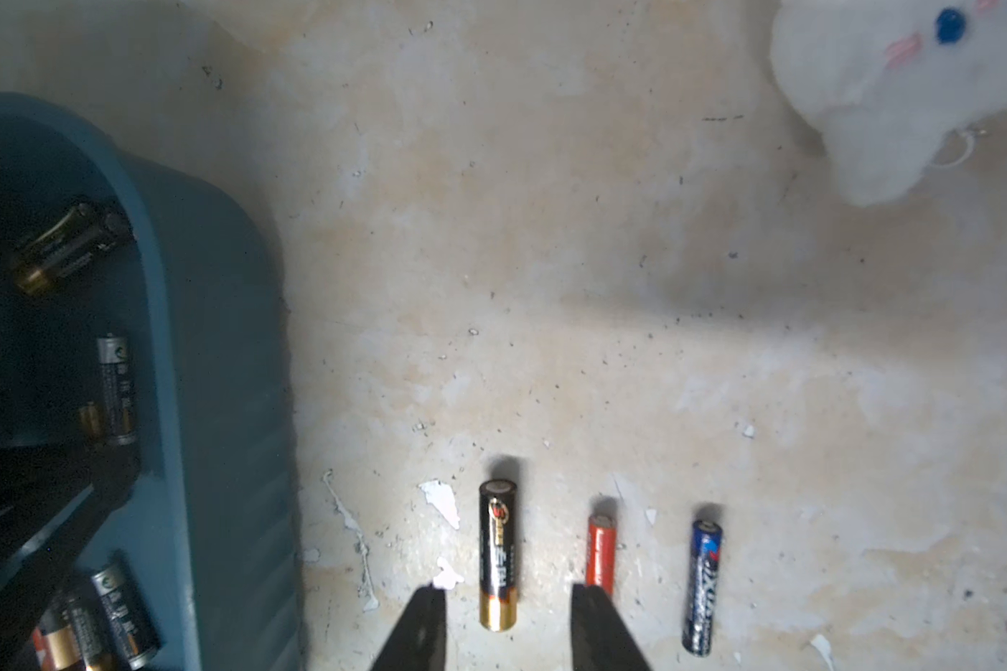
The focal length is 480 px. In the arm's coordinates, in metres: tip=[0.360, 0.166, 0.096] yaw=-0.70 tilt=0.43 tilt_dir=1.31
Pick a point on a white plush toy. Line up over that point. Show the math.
White plush toy: pixel (946, 45)
Going straight down, the gripper lands at: (542, 472)
Error right in the image ≈ 0.095 m
Error up in the image ≈ 0.114 m
Image right, in the arm's axes = (cos(yaw), sin(yaw)) = (cos(-0.70), sin(-0.70)) = (0.765, -0.644)
Image up, in the arm's axes = (-sin(yaw), cos(yaw)) = (0.644, 0.765)
Move = error right × image right + error up × image up = 0.095 × (0.765, -0.644) + 0.114 × (0.644, 0.765) = (0.146, 0.026) m
New position = tip + move = (0.360, 0.166) + (0.146, 0.026) = (0.506, 0.192) m
Distance to move = √(0.146² + 0.026²) = 0.148 m
Already lined up (within 0.02 m)? 0.148 ≥ 0.02, so no
